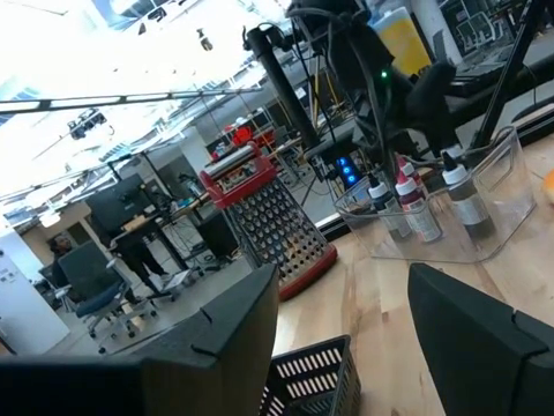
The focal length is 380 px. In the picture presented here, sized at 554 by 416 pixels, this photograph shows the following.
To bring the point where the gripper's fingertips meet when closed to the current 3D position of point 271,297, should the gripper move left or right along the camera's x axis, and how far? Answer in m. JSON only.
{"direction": "left", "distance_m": 0.021}

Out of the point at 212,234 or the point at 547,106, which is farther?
the point at 212,234

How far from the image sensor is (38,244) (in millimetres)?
4858

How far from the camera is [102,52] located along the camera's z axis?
446.8cm

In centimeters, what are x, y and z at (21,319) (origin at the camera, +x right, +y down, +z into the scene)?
(-279.9, 122.7, 433.9)

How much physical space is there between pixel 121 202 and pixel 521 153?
413.2 cm

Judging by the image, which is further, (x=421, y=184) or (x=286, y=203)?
(x=286, y=203)

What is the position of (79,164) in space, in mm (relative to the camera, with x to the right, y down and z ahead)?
(-2505, -551, 4986)

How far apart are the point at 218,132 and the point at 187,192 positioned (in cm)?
91.4

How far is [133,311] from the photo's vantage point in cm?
407.6

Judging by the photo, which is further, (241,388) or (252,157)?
(252,157)

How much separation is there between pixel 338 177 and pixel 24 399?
125.6 centimetres

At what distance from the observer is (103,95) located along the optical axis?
468.7 centimetres

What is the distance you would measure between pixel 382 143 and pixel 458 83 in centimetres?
73.6

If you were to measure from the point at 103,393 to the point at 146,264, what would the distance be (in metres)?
4.325

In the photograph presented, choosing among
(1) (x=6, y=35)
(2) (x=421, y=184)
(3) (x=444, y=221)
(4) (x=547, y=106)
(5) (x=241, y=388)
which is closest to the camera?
(5) (x=241, y=388)

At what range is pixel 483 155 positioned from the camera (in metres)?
0.510

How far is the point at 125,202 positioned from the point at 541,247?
13.713 ft

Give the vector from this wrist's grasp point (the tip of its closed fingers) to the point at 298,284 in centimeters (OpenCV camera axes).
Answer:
(1.7, 11.0, 52.6)

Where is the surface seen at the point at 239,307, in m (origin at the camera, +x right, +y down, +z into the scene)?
(-0.007, 0.020, 0.076)

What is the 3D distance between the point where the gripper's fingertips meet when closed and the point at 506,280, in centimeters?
34.3

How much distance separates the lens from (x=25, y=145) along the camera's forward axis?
4.827 meters

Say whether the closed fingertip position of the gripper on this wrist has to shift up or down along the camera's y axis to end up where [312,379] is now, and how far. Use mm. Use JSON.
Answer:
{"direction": "down", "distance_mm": 156}

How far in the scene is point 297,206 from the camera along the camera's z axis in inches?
25.64

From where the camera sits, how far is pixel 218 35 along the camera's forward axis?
484.8 cm

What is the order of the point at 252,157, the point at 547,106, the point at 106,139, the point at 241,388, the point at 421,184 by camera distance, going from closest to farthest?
the point at 241,388 < the point at 421,184 < the point at 252,157 < the point at 547,106 < the point at 106,139

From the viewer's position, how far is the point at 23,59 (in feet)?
13.051
